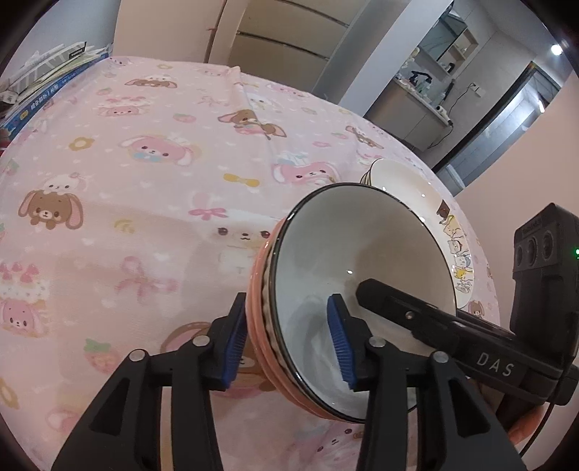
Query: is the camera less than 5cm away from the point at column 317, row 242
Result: No
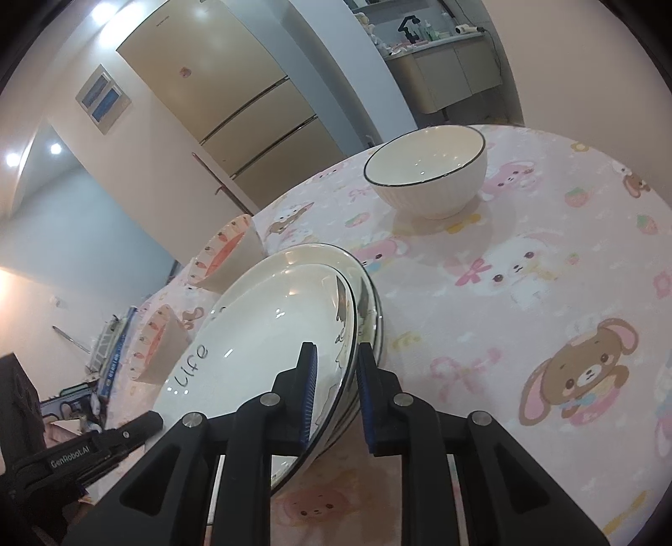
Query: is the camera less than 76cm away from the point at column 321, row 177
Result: Yes
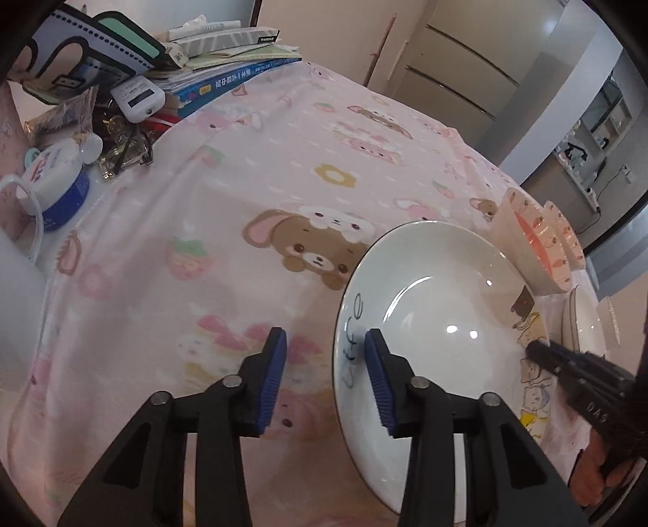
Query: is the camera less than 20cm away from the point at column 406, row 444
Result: Yes
